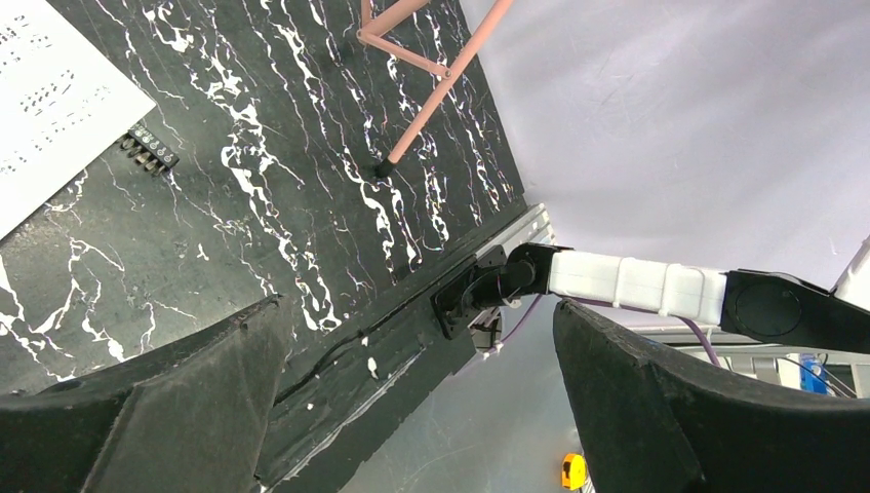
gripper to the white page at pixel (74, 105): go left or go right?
Left.
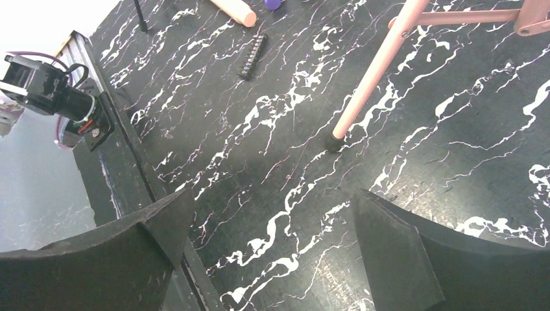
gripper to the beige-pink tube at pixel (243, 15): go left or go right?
Left.
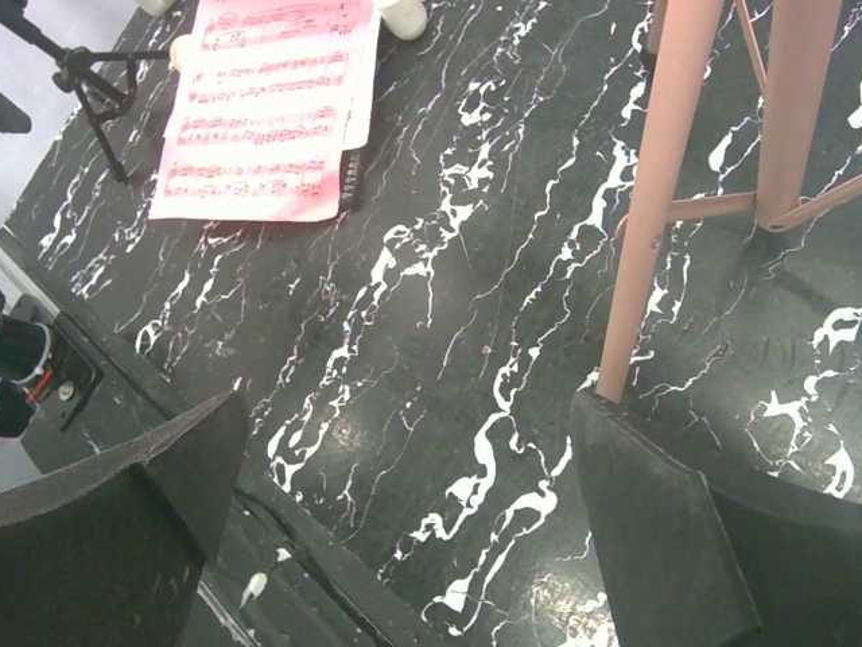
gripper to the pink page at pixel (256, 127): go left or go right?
Left.
